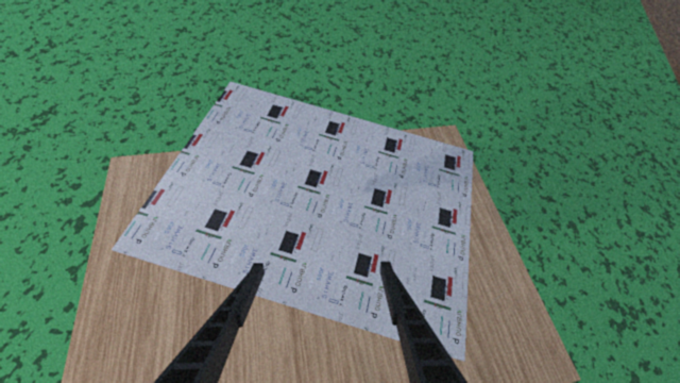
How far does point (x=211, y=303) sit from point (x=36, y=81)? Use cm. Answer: I get 32 centimetres.
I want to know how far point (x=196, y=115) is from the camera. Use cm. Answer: Looks like 28 centimetres.
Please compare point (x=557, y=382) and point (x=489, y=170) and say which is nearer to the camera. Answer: Point (x=557, y=382) is nearer the lens.
